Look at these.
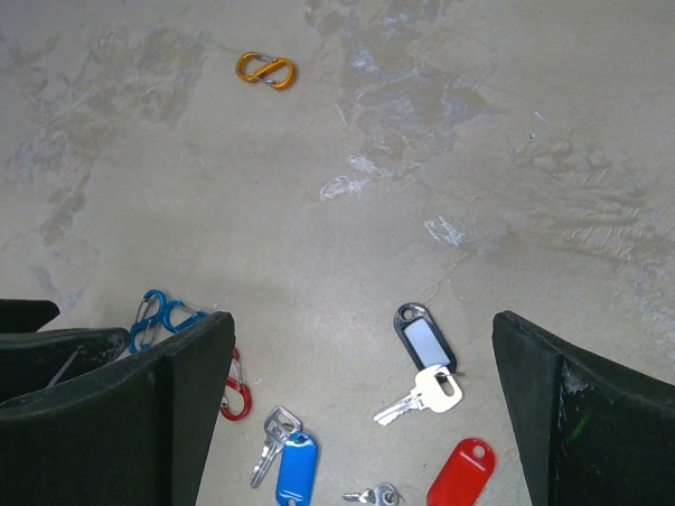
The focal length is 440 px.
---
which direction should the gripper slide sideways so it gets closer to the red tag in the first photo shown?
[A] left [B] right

[B]

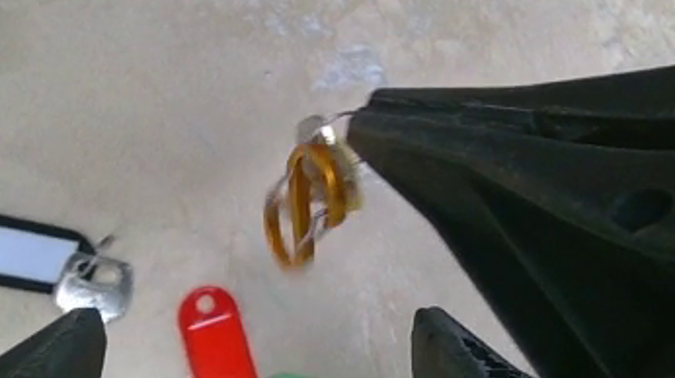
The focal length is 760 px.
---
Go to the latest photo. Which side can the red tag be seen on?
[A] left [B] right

[A]

